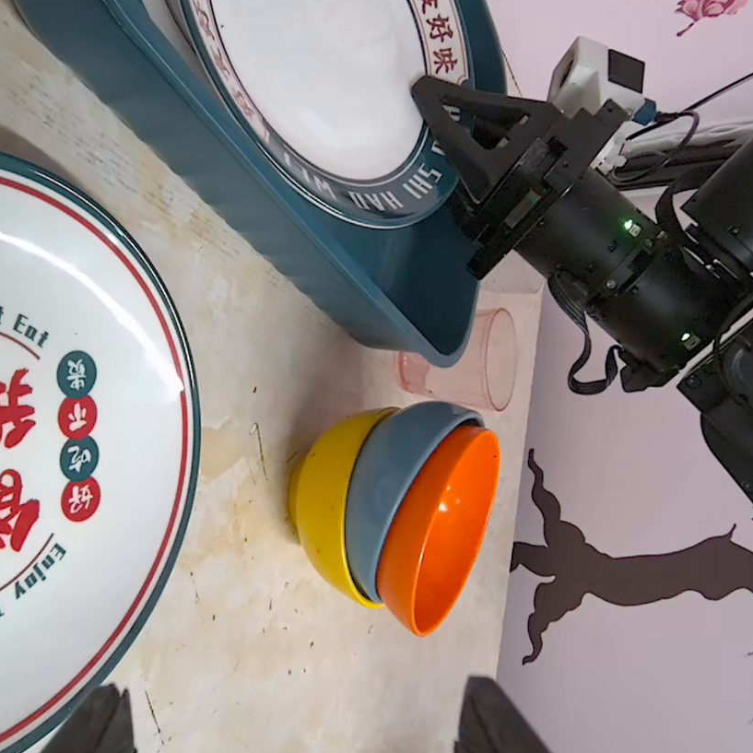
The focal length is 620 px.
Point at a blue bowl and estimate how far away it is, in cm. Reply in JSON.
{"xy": [404, 441], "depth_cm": 32.4}
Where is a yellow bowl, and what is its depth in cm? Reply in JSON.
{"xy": [323, 472], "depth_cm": 35.0}
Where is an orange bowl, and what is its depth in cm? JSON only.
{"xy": [404, 583], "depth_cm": 30.9}
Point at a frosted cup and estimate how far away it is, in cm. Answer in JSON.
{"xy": [484, 368], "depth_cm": 44.2}
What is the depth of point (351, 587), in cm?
34.2
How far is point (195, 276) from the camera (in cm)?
31.9
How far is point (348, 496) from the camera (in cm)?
33.1
